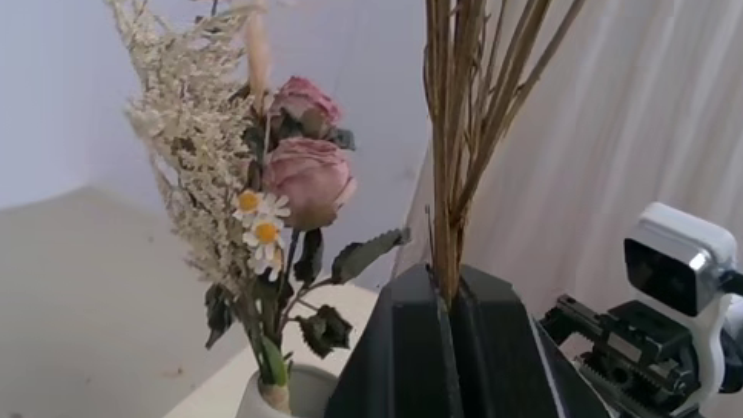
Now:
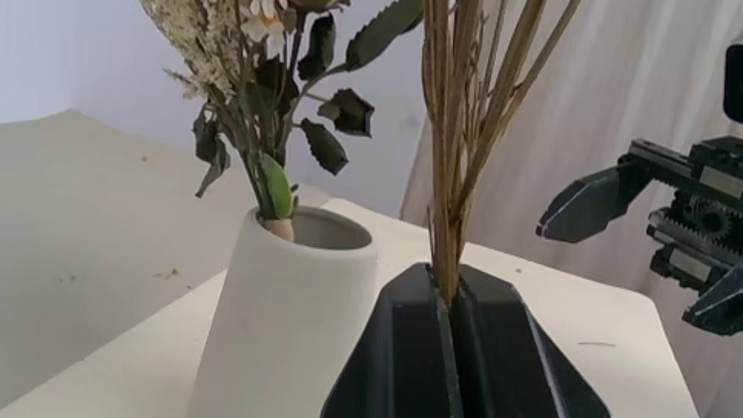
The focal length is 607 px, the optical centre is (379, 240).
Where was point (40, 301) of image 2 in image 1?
[63, 408]
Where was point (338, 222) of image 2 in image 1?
[326, 378]
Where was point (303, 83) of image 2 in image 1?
[297, 286]
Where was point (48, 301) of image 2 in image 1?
[70, 408]
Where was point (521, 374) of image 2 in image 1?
on the gripper
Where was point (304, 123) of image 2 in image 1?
[298, 318]
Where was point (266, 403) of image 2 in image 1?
out of view
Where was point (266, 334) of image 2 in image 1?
out of view
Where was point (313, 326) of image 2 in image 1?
out of view
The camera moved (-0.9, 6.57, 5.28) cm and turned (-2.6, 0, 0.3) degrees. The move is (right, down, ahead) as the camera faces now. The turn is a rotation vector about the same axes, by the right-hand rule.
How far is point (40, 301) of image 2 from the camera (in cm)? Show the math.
Match in image 1: (63, 408)
Lens distortion: small
With the camera's turn undone = (63, 408) rotated by (2.6, 0, -0.3) degrees = (67, 380)
Disparity in y = 380 - 301 = 79 px
Pixels from centre = 380 - 240 = 140 px
Depth = (focal length × move down - pixels from centre × move ahead) / disparity = (607 × 6.57 - 140 × 5.28) / 79 = (3987.99 - 739.2) / 79 = 3248.79 / 79 = 41.1 cm
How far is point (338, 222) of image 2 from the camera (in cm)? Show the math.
Match in image 1: (326, 378)
Lens distortion: small
With the camera's turn undone = (326, 378) rotated by (2.6, 0, -0.3) degrees = (327, 350)
Disparity in y = 350 - 222 = 128 px
Pixels from centre = 350 - 240 = 110 px
Depth = (focal length × move down - pixels from centre × move ahead) / disparity = (607 × 6.57 - 110 × 5.28) / 128 = (3987.99 - 580.8) / 128 = 3407.19 / 128 = 26.6 cm
